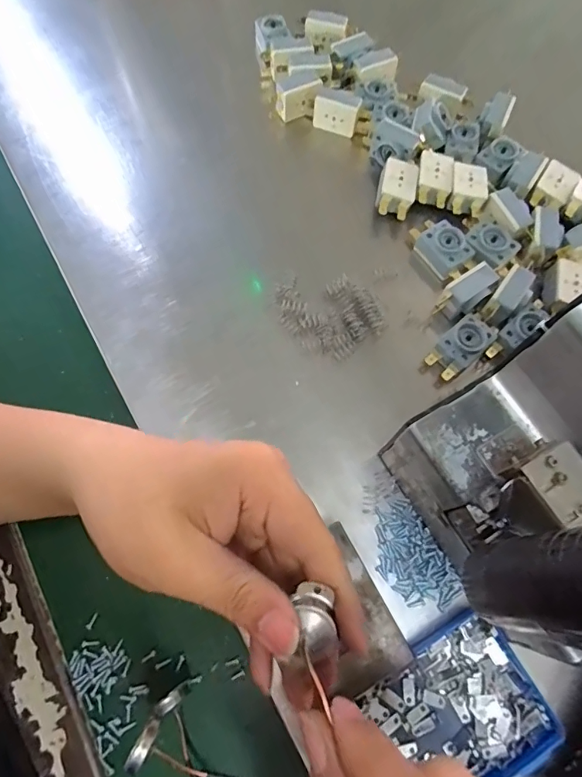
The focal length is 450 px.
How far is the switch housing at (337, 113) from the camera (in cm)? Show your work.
Endpoints: (313, 105), (357, 117)
True size: about 4.0 cm
Apparent size = sqrt((357 - 313)^2 + (117 - 105)^2) = 46 px
Distance from the camera = focal length * true size / apparent size = 450 * 4.0 / 46 = 39.1 cm
